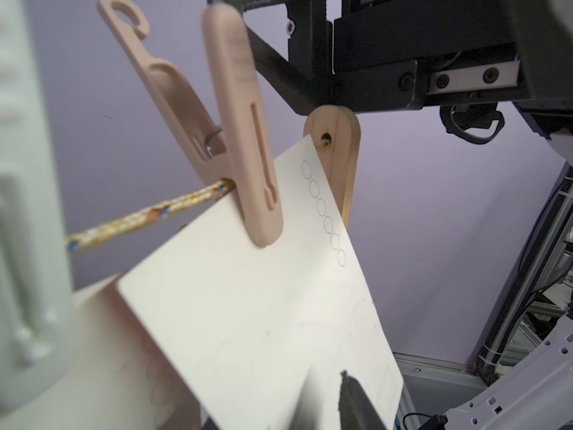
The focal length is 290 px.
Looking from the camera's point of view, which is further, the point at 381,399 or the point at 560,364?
the point at 560,364

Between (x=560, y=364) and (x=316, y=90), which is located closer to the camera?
(x=316, y=90)

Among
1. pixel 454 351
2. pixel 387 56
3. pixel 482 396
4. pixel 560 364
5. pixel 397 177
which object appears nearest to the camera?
pixel 387 56

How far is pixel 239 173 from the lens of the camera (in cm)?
8.5

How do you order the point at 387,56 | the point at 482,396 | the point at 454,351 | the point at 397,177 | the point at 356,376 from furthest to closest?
the point at 454,351, the point at 397,177, the point at 482,396, the point at 387,56, the point at 356,376

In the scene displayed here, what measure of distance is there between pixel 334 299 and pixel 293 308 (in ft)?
0.094

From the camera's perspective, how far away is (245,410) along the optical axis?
0.076m

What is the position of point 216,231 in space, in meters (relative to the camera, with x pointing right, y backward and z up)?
(-0.019, -0.081, -0.004)

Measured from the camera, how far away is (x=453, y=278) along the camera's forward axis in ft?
2.018

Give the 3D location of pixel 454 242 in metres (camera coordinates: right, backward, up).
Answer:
(0.345, -0.591, -0.053)

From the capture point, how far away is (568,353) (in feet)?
0.930

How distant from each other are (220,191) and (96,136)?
0.597 m

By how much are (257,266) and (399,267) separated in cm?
58.7

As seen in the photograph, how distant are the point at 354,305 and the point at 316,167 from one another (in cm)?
6.3

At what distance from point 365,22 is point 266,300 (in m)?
0.145

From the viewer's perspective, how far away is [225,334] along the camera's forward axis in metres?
0.076

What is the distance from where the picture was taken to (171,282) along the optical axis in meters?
0.068

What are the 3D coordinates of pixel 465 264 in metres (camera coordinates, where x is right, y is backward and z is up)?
(0.378, -0.605, -0.099)

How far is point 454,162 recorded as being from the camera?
0.543 meters

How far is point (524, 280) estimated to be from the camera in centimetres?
57.9

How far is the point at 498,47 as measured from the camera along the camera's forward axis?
4.87 inches

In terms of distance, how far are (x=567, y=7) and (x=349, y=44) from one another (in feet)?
0.352

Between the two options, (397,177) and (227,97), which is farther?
(397,177)
